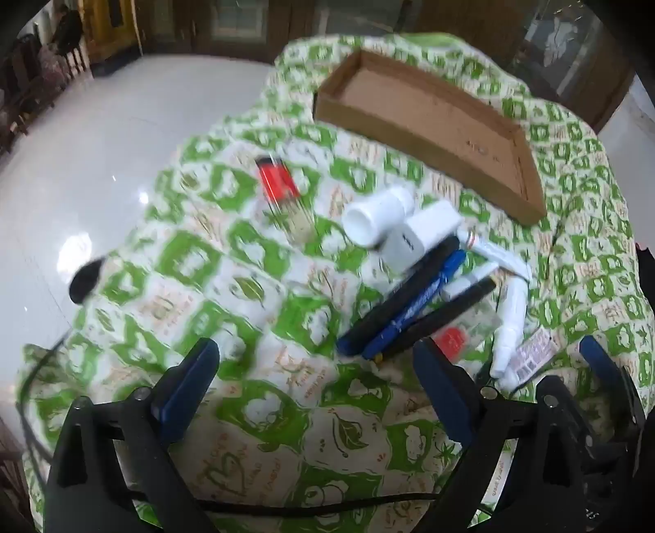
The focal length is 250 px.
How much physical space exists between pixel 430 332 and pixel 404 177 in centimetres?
15.5

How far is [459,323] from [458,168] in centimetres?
15.4

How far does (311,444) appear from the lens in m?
0.113

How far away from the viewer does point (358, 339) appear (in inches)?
6.03

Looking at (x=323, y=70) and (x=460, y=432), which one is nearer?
(x=460, y=432)

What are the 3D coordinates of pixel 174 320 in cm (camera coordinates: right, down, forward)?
(-8.3, 3.0, 13.0)

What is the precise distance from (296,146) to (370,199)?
9.5cm

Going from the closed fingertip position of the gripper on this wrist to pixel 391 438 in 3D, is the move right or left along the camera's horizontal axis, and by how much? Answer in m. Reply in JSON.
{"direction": "right", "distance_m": 0.043}

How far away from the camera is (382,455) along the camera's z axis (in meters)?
0.108

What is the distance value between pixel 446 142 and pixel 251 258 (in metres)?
0.304

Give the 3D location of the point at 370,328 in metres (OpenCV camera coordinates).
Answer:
(0.035, 0.038, 0.157)

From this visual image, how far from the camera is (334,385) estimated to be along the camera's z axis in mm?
140

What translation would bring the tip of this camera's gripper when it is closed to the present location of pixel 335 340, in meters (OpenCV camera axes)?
(0.013, 0.010, 0.026)

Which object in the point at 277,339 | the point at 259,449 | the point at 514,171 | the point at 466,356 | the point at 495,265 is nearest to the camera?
the point at 259,449

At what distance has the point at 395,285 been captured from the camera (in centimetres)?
18.6

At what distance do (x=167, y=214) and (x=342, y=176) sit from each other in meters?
0.153

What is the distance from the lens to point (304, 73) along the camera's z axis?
0.330 m

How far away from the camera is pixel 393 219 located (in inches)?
7.06

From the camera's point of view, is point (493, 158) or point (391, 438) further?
point (493, 158)

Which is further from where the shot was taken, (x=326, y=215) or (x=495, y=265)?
(x=495, y=265)

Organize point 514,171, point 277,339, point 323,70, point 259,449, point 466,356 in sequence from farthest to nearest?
point 323,70 > point 514,171 > point 466,356 > point 277,339 > point 259,449

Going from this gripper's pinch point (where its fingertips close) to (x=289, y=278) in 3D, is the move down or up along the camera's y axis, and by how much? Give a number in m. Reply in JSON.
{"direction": "up", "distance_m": 0.029}

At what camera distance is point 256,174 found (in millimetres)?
189

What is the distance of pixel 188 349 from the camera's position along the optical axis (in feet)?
0.404

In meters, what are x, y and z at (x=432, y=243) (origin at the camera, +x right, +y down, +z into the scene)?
(0.084, -0.019, 0.167)

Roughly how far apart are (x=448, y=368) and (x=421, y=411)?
76mm

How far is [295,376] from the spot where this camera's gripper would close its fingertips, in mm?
30
